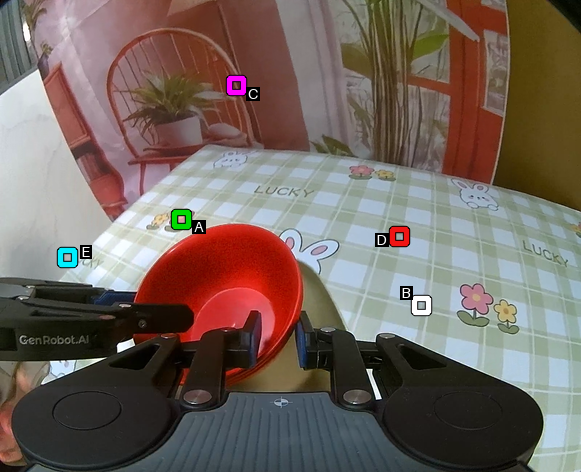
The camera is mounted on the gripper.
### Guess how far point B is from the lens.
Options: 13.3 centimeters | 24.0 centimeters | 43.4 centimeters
24.0 centimeters

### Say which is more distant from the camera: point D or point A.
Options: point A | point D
point A

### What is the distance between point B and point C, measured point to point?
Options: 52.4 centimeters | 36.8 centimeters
52.4 centimeters

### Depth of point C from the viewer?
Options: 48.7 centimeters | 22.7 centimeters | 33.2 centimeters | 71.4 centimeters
48.7 centimeters

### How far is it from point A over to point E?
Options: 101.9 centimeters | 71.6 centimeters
101.9 centimeters

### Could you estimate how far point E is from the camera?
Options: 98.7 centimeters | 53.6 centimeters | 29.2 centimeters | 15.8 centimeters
98.7 centimeters

